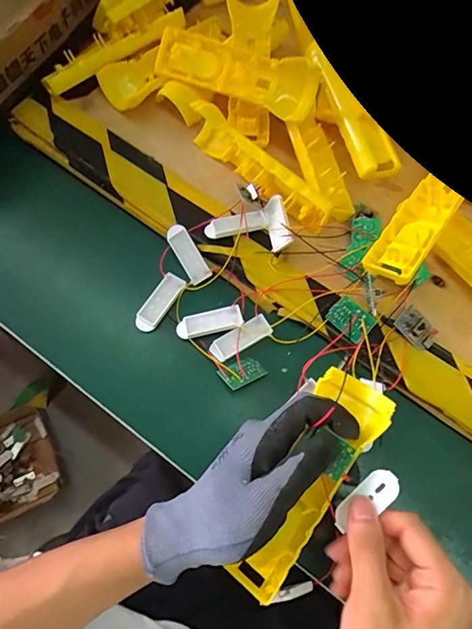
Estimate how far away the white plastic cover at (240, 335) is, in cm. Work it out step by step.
Edge pixels: (212, 355), (268, 323)
True size ≈ 5.7 cm
Size in pixels = √((268 - 212)² + (355 - 323)²) = 64 px
Focal length ≈ 410 px
Depth = focal length × true size / size in pixels = 410 × 5.7 / 64 = 36.5 cm
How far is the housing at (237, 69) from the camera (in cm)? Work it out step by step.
Edge pixels: (156, 58), (316, 96)
True size ≈ 15.4 cm
Size in pixels = √((316 - 156)² + (96 - 58)²) = 164 px
Depth = focal length × true size / size in pixels = 410 × 15.4 / 164 = 38.5 cm
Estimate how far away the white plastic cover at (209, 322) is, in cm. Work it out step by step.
Edge pixels: (176, 331), (241, 314)
True size ≈ 6.0 cm
Size in pixels = √((241 - 176)² + (331 - 314)²) = 67 px
Depth = focal length × true size / size in pixels = 410 × 6.0 / 67 = 36.7 cm
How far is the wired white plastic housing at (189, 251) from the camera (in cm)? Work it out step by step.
Edge pixels: (170, 227), (203, 281)
True size ≈ 5.9 cm
Size in pixels = √((203 - 170)² + (281 - 227)²) = 63 px
Depth = focal length × true size / size in pixels = 410 × 5.9 / 63 = 38.4 cm
